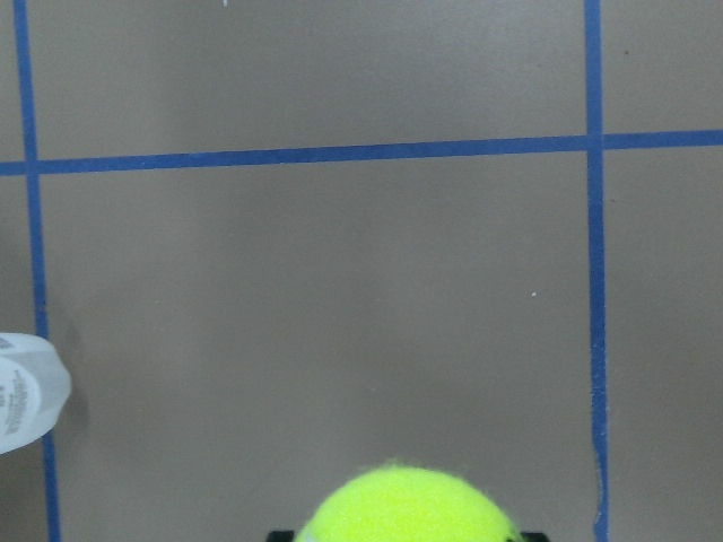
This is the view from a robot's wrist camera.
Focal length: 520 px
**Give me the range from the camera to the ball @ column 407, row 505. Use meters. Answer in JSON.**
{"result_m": 0.113}

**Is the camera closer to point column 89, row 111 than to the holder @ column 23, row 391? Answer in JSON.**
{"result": false}

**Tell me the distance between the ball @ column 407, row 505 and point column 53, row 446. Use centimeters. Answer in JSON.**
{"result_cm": 37.1}

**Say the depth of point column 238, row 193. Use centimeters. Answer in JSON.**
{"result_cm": 36.3}

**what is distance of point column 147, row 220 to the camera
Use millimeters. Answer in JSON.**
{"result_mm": 370}

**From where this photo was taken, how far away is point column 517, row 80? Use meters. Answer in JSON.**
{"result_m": 0.343}

